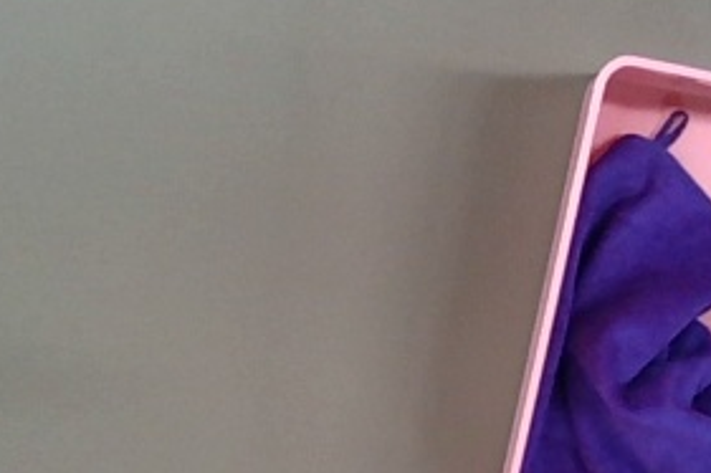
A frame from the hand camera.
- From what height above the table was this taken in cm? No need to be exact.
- It's 55 centimetres up.
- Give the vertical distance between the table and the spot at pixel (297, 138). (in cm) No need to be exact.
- Its height is 0 centimetres.
